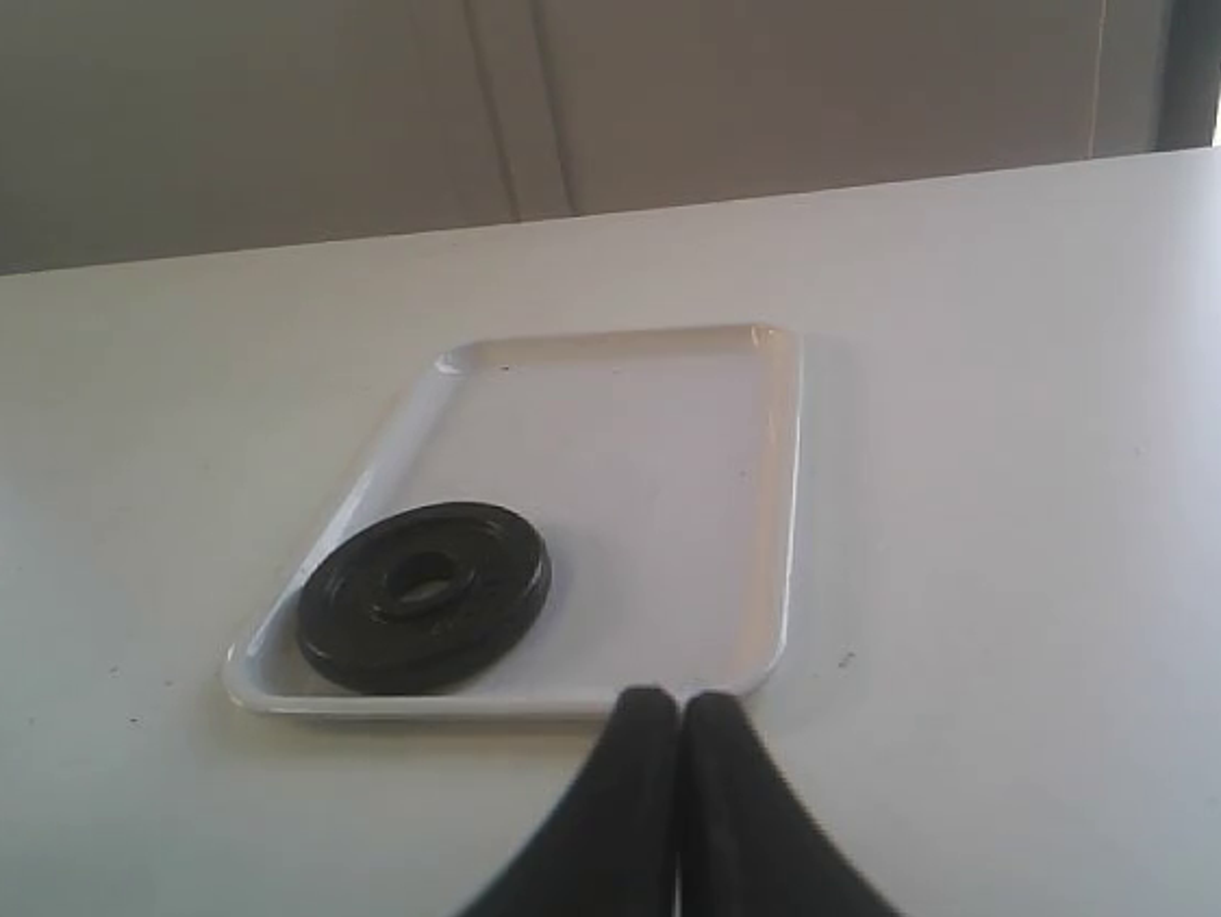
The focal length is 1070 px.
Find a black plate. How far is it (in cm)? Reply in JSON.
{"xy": [485, 576], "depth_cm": 39.9}
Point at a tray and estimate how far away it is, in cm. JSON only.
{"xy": [639, 435], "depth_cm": 48.3}
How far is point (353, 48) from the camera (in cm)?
74.1
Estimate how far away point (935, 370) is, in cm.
48.7
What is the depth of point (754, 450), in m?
0.458
